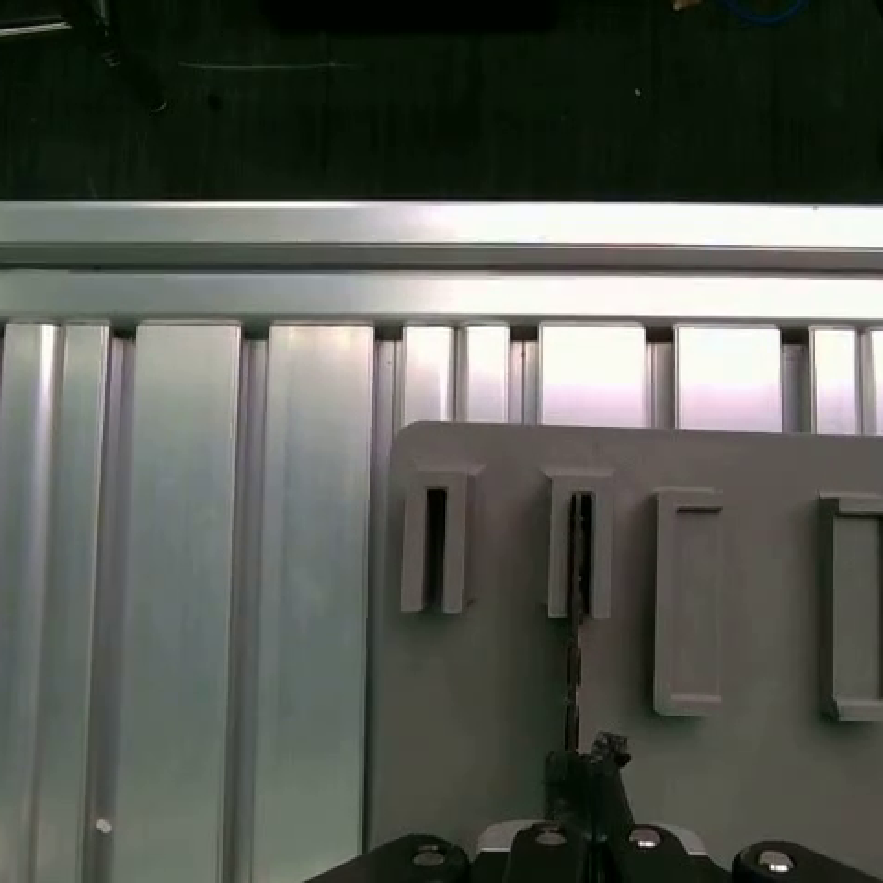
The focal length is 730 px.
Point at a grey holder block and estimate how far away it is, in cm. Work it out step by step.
Position in the image: (861, 528)
Edge pixels: (863, 495), (863, 720)
Apparent size = 720 - 495 = 225 px
Physical size ~ 5.8 cm
Distance = focal length * physical size / apparent size = 730 * 5.8 / 225 = 18.8 cm
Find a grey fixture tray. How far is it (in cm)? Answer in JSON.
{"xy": [845, 648], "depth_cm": 19.0}
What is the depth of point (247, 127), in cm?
102.3
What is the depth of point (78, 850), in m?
0.202
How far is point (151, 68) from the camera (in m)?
1.031
